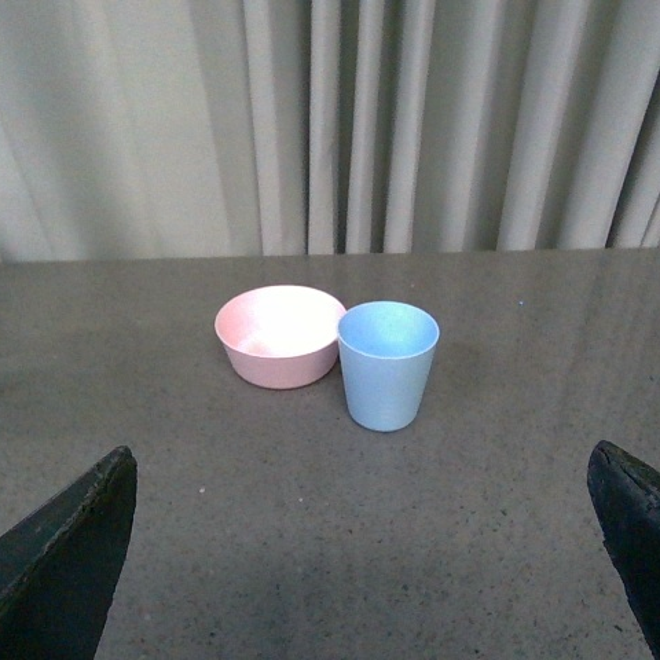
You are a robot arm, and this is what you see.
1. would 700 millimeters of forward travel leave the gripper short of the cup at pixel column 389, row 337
no
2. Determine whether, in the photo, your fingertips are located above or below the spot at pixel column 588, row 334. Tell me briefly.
The fingertips appear below the spot at pixel column 588, row 334 in the photo.
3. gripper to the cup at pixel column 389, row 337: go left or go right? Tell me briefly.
That's right.
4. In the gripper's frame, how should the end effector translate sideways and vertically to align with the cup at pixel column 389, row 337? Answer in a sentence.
Move the gripper 53 millimeters to the right and 159 millimeters down.
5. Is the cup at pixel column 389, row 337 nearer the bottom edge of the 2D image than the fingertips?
No.
